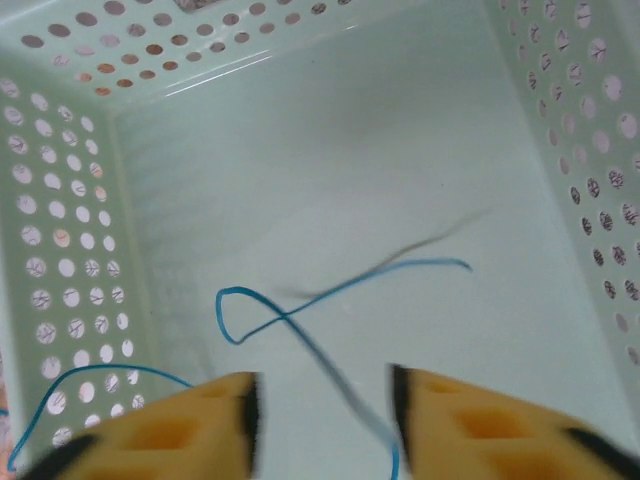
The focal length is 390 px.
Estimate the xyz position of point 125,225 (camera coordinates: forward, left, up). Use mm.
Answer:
(236, 120, 9)

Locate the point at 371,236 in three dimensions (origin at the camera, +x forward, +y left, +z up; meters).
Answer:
(0.211, -0.026, 0.002)

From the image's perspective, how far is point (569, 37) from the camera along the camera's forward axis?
16.3cm

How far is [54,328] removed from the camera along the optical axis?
171mm

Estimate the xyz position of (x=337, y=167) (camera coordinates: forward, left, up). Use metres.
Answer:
(0.218, -0.008, 0.040)

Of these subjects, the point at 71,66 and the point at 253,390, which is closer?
the point at 253,390

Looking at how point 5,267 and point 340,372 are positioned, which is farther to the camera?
point 340,372

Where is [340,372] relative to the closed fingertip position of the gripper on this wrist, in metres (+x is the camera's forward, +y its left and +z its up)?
(0.114, -0.008, -0.035)

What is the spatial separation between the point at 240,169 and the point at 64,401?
0.465ft

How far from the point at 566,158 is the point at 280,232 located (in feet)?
0.484

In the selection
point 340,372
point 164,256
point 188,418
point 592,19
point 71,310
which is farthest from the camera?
point 164,256

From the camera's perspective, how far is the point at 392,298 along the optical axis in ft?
0.677

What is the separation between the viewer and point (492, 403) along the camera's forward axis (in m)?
0.072

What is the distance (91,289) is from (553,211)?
0.778ft

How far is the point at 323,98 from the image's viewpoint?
0.223m

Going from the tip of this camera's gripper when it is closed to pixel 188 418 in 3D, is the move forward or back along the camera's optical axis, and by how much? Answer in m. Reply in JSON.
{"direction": "back", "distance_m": 0.023}

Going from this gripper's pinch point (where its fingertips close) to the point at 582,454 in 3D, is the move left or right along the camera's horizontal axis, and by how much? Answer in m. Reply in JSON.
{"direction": "right", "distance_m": 0.037}

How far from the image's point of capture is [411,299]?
20.5 centimetres

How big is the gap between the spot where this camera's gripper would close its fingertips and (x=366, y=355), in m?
0.118

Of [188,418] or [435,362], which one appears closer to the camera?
[188,418]

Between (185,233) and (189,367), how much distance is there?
7.8cm

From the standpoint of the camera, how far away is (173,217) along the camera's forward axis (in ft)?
0.766

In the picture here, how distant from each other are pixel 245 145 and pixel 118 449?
0.191m

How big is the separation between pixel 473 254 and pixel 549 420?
0.469ft

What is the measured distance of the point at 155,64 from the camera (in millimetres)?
216

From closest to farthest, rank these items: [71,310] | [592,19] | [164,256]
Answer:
[592,19]
[71,310]
[164,256]

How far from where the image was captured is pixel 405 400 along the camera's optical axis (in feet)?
0.273
